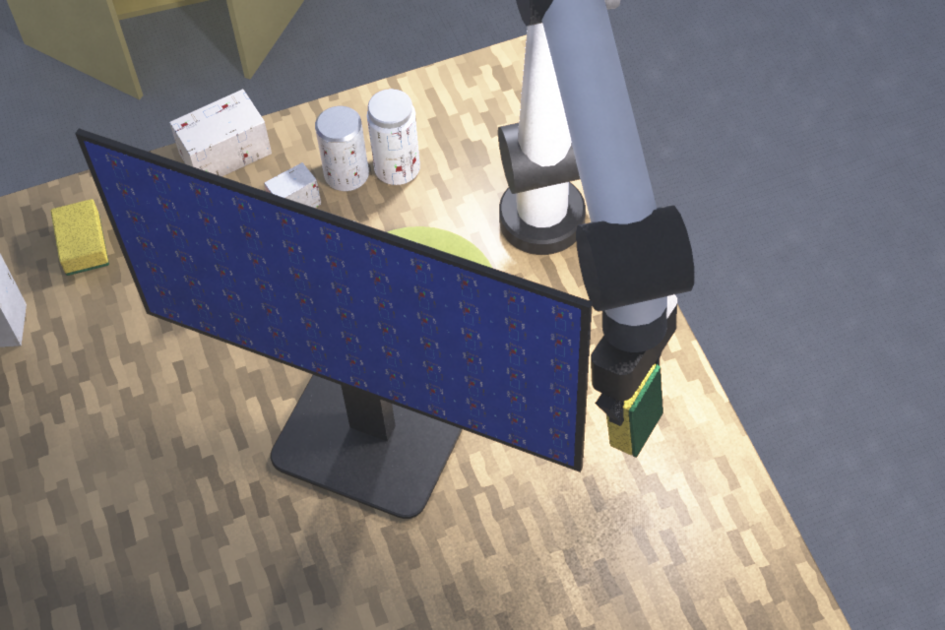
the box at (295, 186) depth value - 2.2m
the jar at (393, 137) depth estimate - 2.2m
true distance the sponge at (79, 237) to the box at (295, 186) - 0.3m
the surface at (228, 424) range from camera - 2.1m
